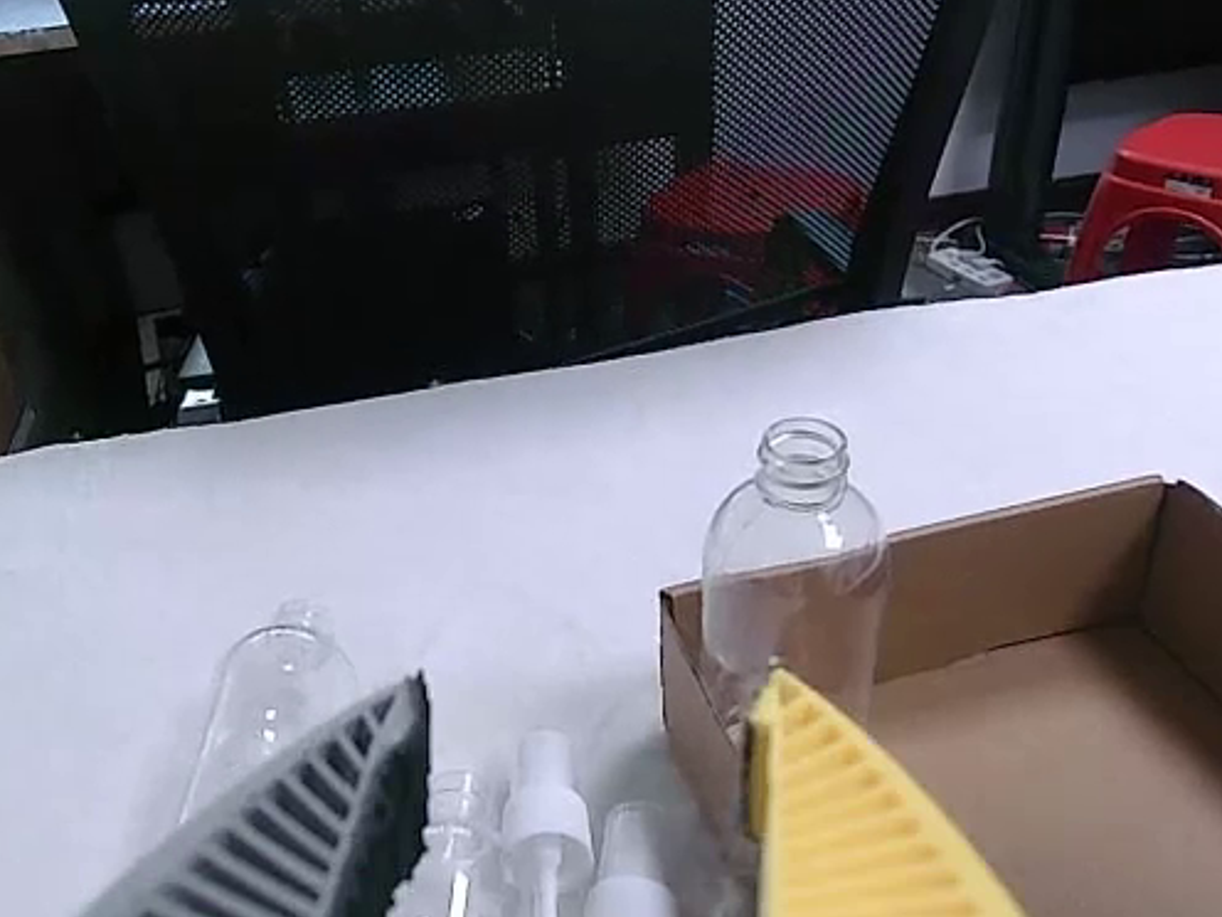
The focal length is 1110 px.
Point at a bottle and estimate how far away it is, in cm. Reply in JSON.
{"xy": [794, 548], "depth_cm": 23.8}
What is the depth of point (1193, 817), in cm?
27.8
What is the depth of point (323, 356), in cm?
68.0
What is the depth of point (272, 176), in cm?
58.2
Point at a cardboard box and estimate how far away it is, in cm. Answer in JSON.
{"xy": [1090, 684], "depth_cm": 31.7}
